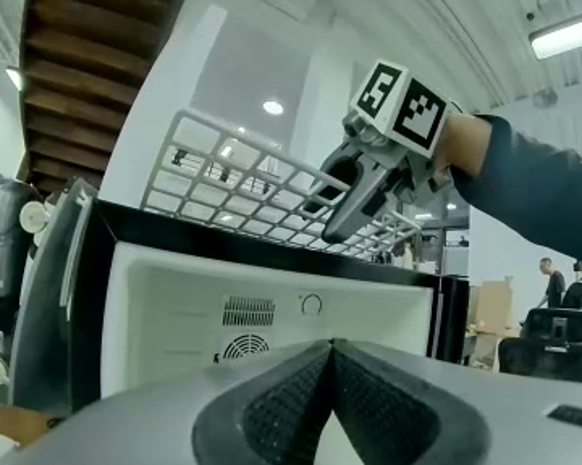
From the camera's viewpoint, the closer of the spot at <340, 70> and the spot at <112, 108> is the spot at <340, 70>.
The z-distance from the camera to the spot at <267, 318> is 42 cm.
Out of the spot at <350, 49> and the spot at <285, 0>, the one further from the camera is the spot at <350, 49>.
